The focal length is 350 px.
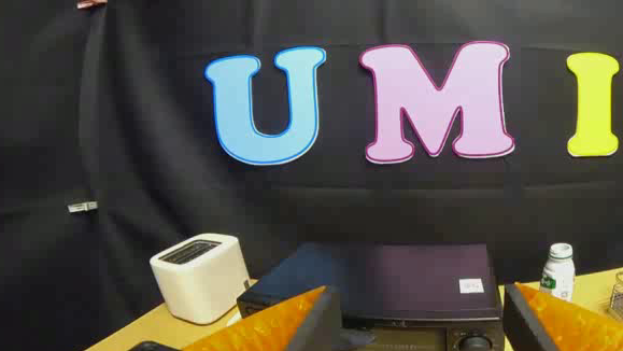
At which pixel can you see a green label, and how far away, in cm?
(557,271), 43.0 cm

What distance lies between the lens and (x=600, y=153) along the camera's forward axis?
0.67 meters

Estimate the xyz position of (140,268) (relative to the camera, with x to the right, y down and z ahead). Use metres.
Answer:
(-0.571, 0.338, 0.998)

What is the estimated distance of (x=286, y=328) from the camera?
11.4 cm

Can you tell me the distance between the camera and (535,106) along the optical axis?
0.70 meters

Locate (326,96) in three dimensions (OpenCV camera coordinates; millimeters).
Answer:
(31, -215, 828)

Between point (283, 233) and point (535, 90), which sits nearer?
point (535, 90)

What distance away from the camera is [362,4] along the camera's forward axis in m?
0.77

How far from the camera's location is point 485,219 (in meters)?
0.77

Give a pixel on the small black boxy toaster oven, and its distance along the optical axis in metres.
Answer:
(385, 318), 0.345 metres

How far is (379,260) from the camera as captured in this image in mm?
503

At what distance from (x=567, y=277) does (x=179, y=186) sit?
92.6 cm

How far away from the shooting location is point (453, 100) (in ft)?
2.48

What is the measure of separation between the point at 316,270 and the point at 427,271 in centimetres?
15.5

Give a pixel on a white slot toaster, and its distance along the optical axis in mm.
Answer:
[200,276], 617 mm

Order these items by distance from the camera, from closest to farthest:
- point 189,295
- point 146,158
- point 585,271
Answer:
point 189,295
point 585,271
point 146,158

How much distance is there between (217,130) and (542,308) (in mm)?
895

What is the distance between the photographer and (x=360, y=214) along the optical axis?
0.85 m

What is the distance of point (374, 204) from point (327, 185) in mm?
125

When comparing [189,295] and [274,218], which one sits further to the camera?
[274,218]
